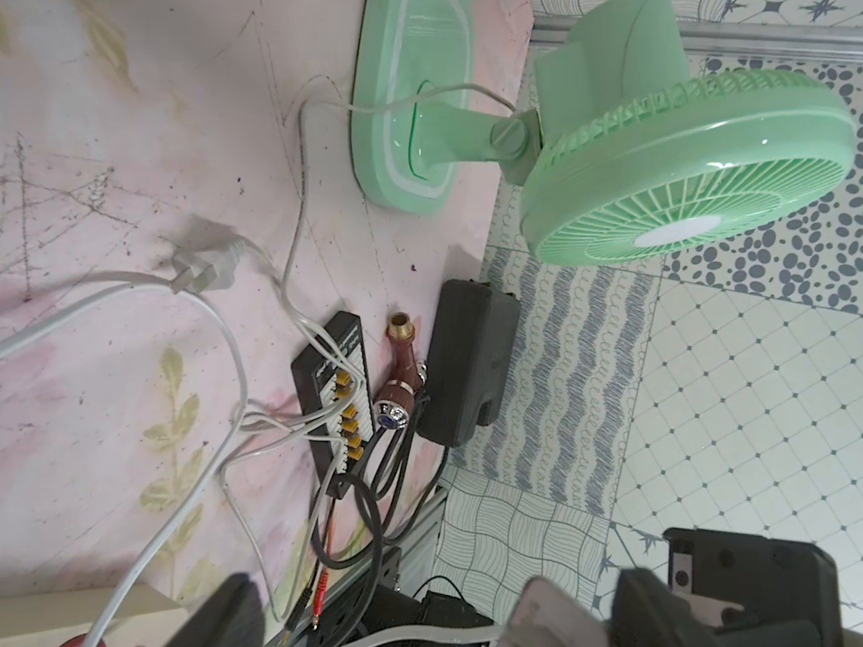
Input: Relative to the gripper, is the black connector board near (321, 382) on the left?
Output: yes
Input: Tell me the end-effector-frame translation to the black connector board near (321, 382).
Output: left: 8.6cm, then down: 12.1cm, then forward: 24.6cm
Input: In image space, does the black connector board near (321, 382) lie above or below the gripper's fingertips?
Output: above
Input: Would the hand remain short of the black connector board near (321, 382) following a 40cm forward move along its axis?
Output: no
